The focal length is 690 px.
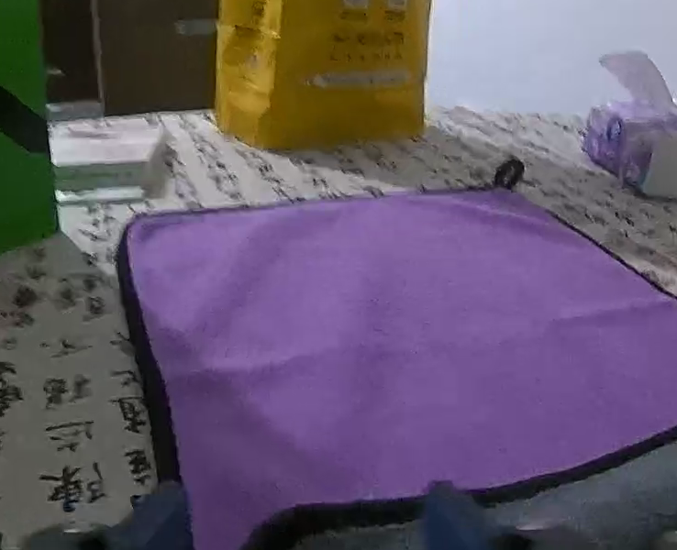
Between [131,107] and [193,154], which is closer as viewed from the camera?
[193,154]

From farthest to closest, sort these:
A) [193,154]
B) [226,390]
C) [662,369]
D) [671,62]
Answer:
[671,62] → [193,154] → [662,369] → [226,390]

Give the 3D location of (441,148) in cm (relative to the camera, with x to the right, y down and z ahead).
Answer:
(9.9, -12.2, 64.5)

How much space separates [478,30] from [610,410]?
1533mm

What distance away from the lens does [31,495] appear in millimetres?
201

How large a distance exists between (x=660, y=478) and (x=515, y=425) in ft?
0.210

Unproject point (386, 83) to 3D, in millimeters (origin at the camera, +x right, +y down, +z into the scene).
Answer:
(45, -175, 609)

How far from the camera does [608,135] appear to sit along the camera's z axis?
0.605 m

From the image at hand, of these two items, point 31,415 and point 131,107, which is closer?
point 31,415

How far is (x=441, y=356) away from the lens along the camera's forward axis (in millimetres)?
288

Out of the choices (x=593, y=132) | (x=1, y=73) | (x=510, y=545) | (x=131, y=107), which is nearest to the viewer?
(x=510, y=545)

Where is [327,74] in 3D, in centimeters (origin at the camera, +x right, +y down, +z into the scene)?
(-0.8, -17.3, 57.6)

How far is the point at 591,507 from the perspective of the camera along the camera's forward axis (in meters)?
0.185

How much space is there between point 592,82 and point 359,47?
84.2 cm

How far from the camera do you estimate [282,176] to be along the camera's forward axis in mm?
530

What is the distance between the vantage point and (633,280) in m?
0.375

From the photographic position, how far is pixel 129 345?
291 millimetres

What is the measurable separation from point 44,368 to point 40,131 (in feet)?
0.582

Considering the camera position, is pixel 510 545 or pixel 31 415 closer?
pixel 510 545

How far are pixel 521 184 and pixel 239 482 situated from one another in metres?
0.408

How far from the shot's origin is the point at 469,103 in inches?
66.61

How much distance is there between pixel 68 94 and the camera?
423.0cm

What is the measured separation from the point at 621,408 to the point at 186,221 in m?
0.269
